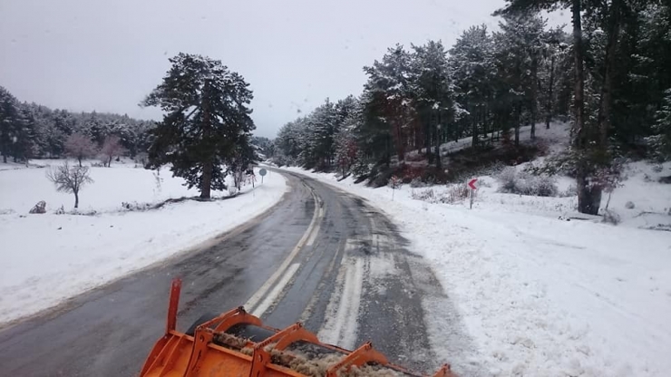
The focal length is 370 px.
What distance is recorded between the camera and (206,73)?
21812 millimetres

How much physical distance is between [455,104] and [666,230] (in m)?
25.3

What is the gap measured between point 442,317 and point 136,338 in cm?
362

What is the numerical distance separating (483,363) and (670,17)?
78.1ft

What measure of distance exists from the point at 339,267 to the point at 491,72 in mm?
35062

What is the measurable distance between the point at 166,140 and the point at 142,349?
20.3 meters

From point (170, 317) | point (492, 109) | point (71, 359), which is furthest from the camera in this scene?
point (492, 109)

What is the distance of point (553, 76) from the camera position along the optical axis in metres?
46.3

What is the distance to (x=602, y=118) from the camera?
13.1m

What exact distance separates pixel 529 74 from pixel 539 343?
39.6m

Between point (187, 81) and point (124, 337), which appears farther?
point (187, 81)

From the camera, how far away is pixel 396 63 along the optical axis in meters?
36.3

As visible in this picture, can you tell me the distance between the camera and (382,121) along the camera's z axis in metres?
37.3

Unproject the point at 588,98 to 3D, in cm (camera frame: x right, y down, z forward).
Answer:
(1892, -674, 2792)

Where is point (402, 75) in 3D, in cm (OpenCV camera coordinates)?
(641, -1086, 3597)

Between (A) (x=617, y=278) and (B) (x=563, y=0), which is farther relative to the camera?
(B) (x=563, y=0)

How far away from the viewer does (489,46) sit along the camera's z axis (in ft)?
129

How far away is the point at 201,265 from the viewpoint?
726 cm

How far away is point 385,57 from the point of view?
3641 centimetres

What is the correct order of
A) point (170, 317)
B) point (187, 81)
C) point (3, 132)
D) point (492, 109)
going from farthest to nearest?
point (3, 132), point (492, 109), point (187, 81), point (170, 317)

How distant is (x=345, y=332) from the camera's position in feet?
14.2

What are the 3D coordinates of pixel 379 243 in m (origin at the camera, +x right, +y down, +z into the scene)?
(1.16, 1.45, 9.85)

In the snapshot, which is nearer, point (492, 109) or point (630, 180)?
point (630, 180)
